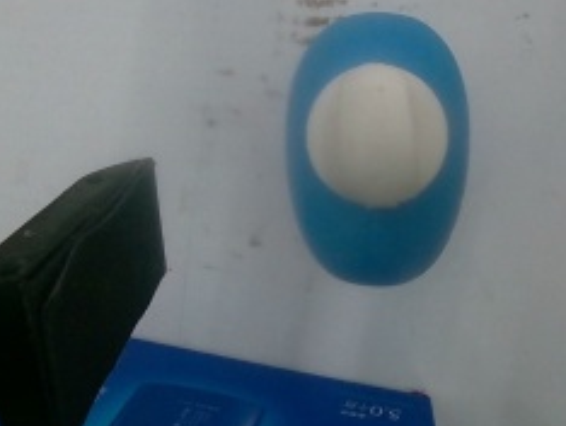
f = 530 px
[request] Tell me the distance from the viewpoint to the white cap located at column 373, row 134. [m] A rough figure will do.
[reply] 0.12 m.
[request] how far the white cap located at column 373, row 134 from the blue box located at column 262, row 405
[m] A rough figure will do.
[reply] 0.22 m.
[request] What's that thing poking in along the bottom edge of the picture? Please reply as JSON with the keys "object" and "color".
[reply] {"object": "box with printing on it", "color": "blue"}
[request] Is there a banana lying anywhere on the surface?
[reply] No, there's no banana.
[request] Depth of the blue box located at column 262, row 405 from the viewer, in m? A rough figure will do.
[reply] 0.28 m.
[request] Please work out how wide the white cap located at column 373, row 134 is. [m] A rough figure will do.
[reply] 0.03 m.
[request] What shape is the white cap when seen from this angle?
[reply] The white cap looks round, like a circle.
